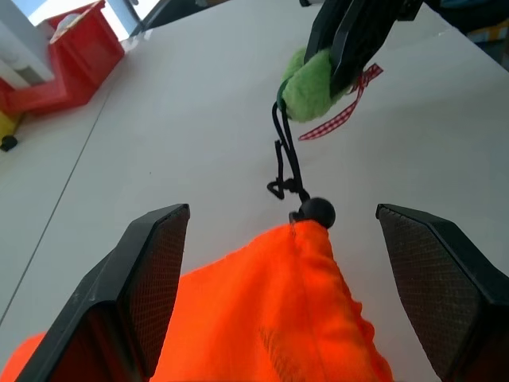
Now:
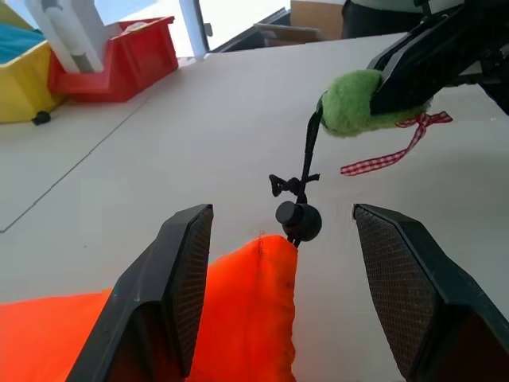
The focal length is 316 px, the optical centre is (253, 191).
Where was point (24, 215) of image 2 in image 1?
[39, 240]
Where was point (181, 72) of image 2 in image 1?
[129, 58]
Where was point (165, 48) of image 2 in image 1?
[105, 36]
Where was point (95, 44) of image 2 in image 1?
[37, 53]
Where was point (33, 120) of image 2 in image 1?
[1, 147]
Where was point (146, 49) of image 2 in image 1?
[88, 44]
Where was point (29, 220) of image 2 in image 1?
[46, 243]
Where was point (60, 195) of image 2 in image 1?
[64, 214]
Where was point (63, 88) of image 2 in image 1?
[18, 107]
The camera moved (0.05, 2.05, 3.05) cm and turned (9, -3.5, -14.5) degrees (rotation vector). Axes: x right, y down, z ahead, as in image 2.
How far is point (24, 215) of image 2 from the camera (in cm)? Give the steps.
Match in image 1: (39, 240)
Lens distortion: small
With the camera's turn undone = (39, 240) rotated by (-9, 3.5, 14.5) degrees = (50, 236)
Parallax in x = 50 - 24 = 26 px
Pixels from centre = 50 - 253 = -203 px
Depth = (focal length * move right - pixels from centre * move ahead) / parallax = (316 * 0.05 - (-203) * 3.05) / 26 = (15.8 - (-619.15)) / 26 = 634.95 / 26 = 24.4 cm
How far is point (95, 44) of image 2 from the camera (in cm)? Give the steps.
Match in image 1: (37, 53)
Lens distortion: small
With the camera's turn undone = (37, 53) rotated by (-9, 3.5, 14.5) degrees = (107, 70)
Parallax in y = 70 - 44 = 26 px
Pixels from centre = 70 - 191 = -121 px
Depth = (focal length * move down - pixels from centre * move ahead) / parallax = (316 * 2.05 - (-121) * 3.05) / 26 = (647.8 - (-369.05)) / 26 = 1016.85 / 26 = 39.1 cm
